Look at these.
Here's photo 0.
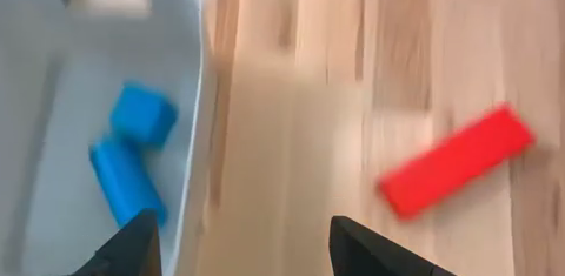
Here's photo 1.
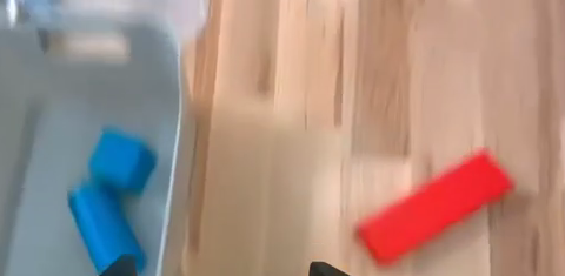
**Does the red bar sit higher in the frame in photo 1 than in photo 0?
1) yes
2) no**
2)

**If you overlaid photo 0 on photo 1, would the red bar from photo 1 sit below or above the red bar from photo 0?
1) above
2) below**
2)

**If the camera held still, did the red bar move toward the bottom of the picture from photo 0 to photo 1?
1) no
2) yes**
2)

